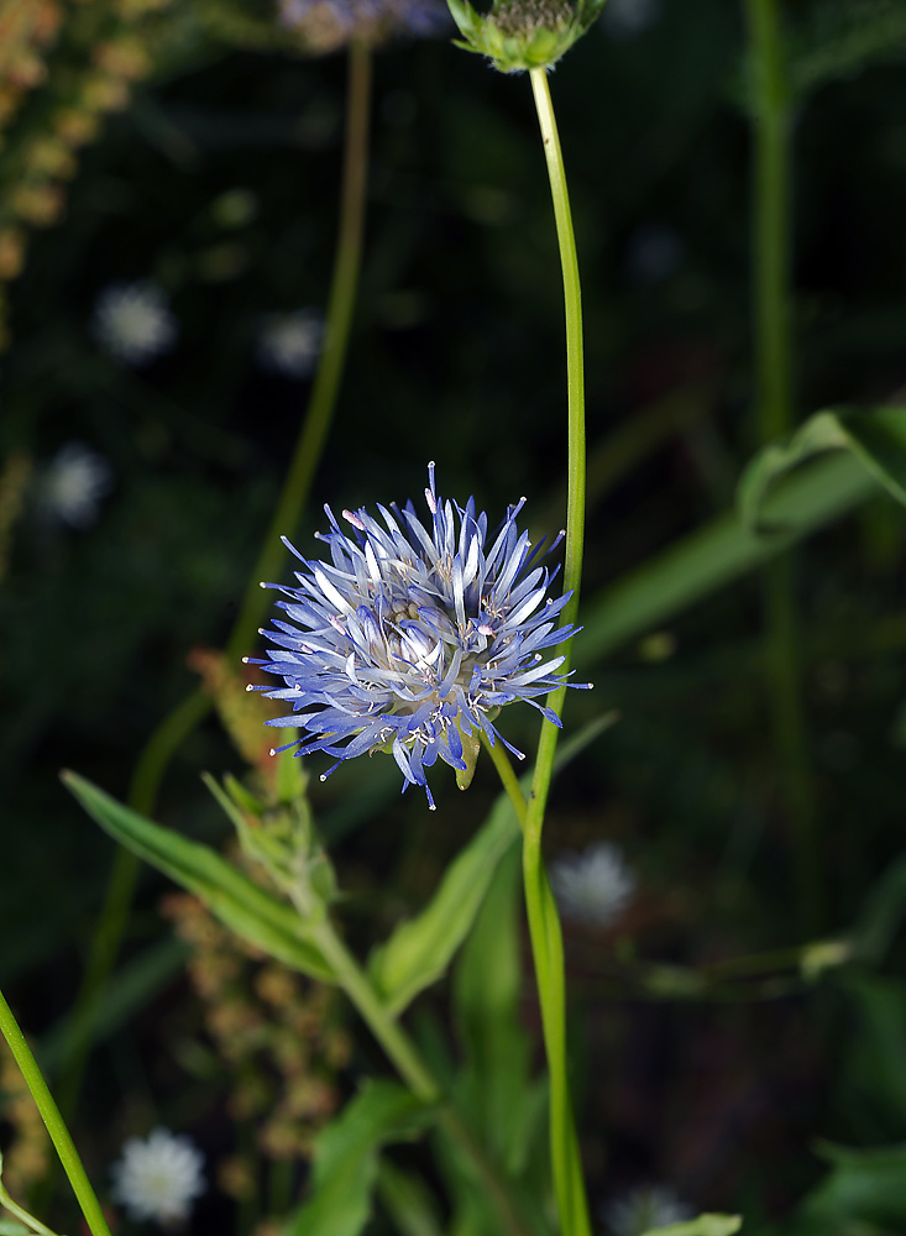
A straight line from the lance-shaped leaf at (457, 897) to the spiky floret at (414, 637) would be 2.7 centimeters long.
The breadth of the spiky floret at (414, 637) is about 2.4 centimeters.
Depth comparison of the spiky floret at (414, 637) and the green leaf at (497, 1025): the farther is the green leaf.
